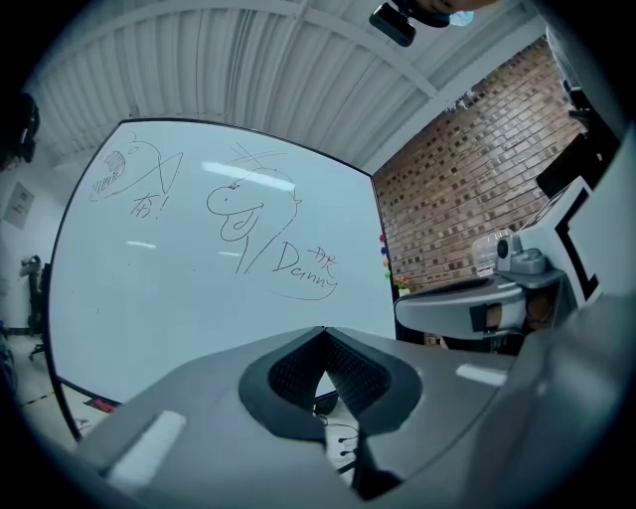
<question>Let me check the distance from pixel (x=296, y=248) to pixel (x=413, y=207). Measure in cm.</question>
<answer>Roughly 118.9 cm.</answer>
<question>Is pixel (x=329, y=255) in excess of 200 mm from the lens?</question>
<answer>Yes.</answer>
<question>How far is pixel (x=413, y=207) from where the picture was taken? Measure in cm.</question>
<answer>Roughly 113.4 cm.</answer>
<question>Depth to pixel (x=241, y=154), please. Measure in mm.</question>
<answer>Roughly 398 mm.</answer>
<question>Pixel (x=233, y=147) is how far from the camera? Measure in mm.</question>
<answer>Roughly 388 mm.</answer>
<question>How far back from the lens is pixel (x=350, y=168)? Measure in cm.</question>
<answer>Roughly 64.5 cm.</answer>
